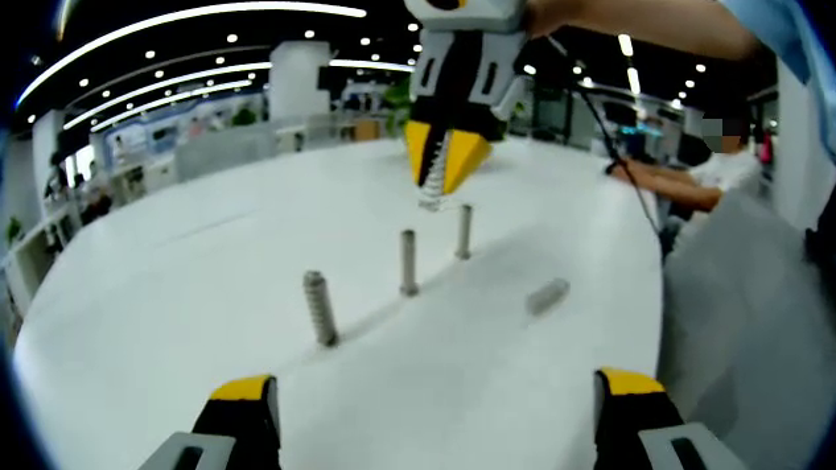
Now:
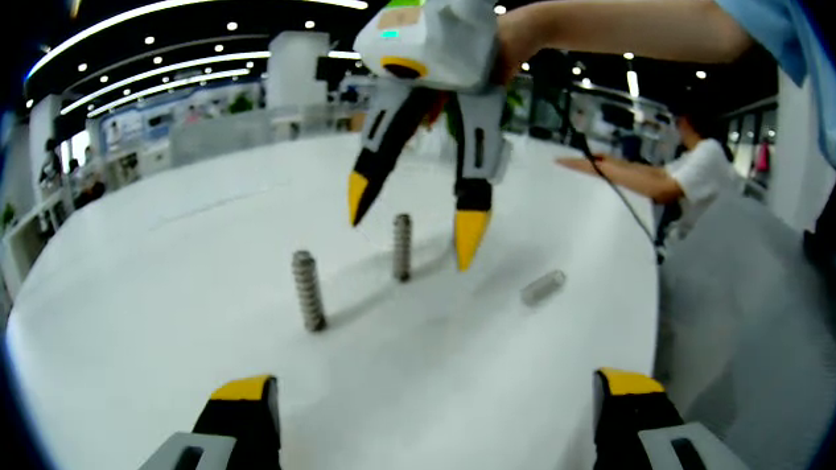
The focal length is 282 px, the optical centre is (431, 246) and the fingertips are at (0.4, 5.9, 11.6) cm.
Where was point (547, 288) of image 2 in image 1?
[551, 297]
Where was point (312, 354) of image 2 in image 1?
[323, 368]
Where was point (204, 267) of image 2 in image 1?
[214, 284]
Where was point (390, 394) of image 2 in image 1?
[398, 404]
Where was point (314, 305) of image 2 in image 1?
[325, 322]
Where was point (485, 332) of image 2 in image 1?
[490, 342]
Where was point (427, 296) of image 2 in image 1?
[433, 308]
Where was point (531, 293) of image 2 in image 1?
[535, 302]
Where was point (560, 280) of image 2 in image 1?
[564, 288]
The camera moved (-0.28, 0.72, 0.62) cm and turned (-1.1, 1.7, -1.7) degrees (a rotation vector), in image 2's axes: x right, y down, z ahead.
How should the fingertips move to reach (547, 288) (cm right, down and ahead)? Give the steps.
Same point in image 1: (551, 297)
Lens distortion: small
Corrected for the turn = (551, 297) rotated by (1.1, -1.7, 1.7) degrees = (539, 294)
Disparity in x = 539 − 547 = -8 px, too small to triangulate
Depth ≈ 22.6 cm
Right of the camera ≈ 10.0 cm
Down from the camera ≈ 3.6 cm
From the fingertips = (right, down, depth) − fingertips = (10.0, 3.6, 22.6) − (0.4, 5.9, 11.6) = (9.6, -2.3, 11.0) cm
Between the fingers? no
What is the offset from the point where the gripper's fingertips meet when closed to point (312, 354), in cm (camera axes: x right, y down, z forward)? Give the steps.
Same point in image 1: (323, 368)
Lens distortion: too large to triangulate
Depth ≈ 15.7 cm
Right of the camera ≈ -7.5 cm
Down from the camera ≈ 6.8 cm
From the fingertips = (right, down, depth) − fingertips = (-7.5, 6.8, 15.7) − (0.4, 5.9, 11.6) = (-7.9, 0.9, 4.1) cm
Between the fingers? no
